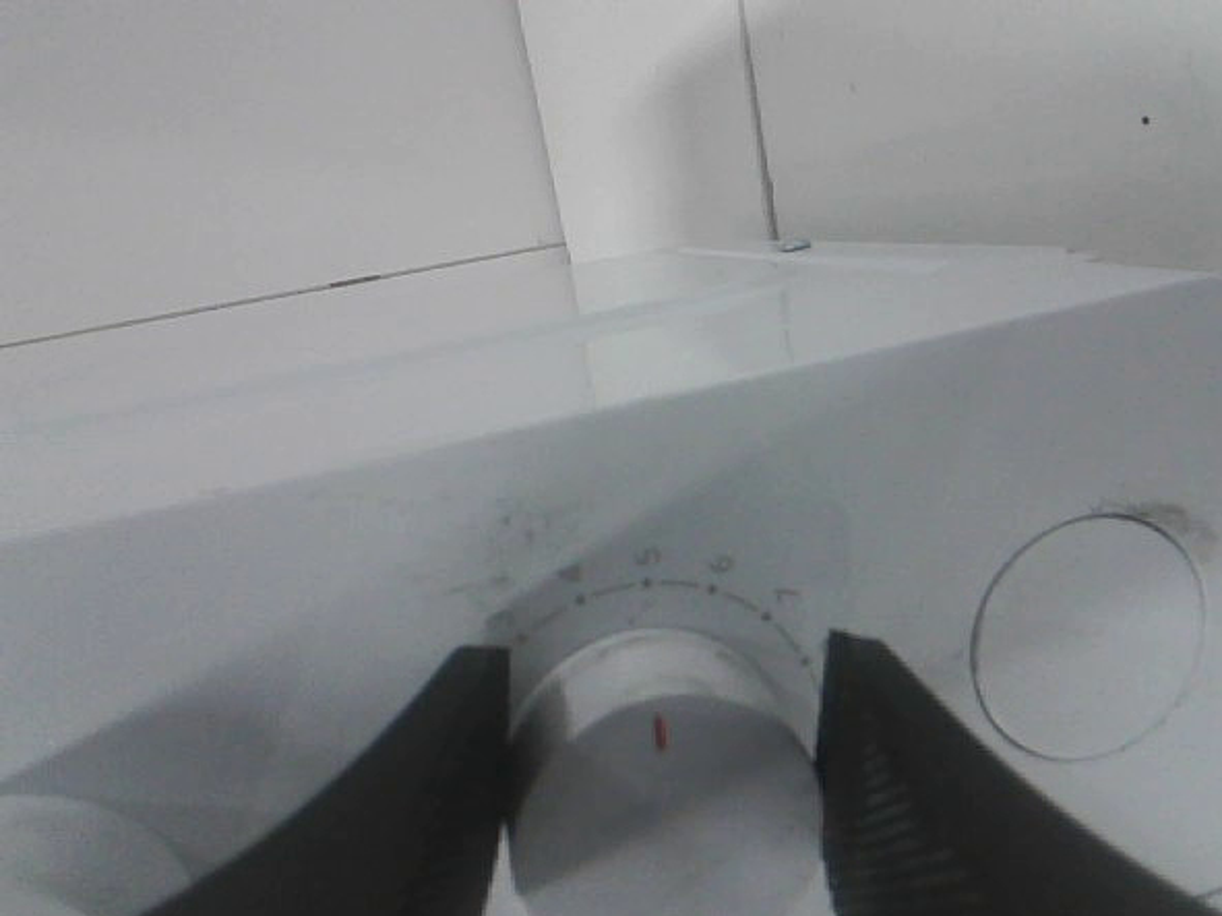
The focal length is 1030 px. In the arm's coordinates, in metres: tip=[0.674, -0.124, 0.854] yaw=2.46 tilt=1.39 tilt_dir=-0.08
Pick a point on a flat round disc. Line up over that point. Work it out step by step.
Flat round disc: pixel (1086, 635)
Where the gripper would land: (663, 725)
Gap right in the image ≈ -0.004 m
Gap up in the image ≈ -0.011 m, after correcting for the viewing angle (in raw pixels, the point is above the landing spot)
Image right, in the arm's axes = (cos(yaw), sin(yaw)) = (cos(2.46), sin(2.46)) = (-0.777, 0.630)
Image up, in the arm's axes = (-sin(yaw), cos(yaw)) = (-0.630, -0.777)
Move = gap right * image right + gap up * image up = -0.004 * (-0.777, 0.630) + (-0.011) * (-0.630, -0.777) = (0.010, 0.006) m
New position = tip + move = (0.674, -0.124) + (0.010, 0.006) = (0.684, -0.118) m
Length of the move = sqrt(0.010^2 + 0.006^2) = 0.012 m
Lined up already (within 0.02 m)? 0.012 < 0.02, so yes
